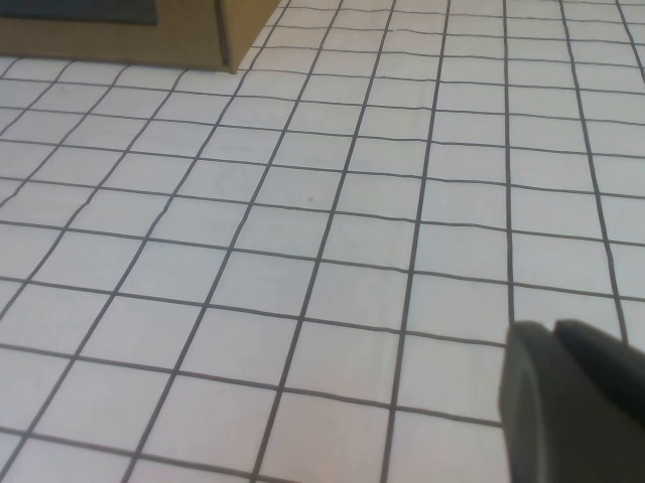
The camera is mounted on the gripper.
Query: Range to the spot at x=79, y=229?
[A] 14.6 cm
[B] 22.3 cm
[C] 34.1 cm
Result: C
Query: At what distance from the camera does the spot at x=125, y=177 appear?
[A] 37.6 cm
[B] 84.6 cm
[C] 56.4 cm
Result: A
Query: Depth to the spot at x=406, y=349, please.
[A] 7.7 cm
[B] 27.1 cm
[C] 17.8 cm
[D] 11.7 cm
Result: B
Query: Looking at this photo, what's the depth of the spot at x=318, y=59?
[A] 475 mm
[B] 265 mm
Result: A
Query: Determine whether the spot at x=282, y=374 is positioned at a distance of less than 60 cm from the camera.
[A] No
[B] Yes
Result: B
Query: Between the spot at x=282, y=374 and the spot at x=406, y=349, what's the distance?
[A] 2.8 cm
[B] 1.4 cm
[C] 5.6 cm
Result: C
